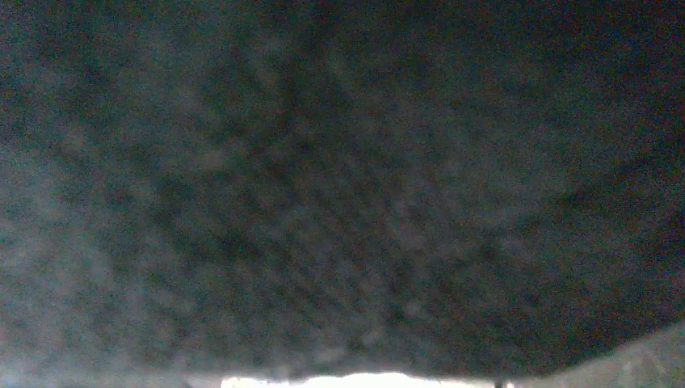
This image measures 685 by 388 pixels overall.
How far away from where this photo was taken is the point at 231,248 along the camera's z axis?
4.5cm
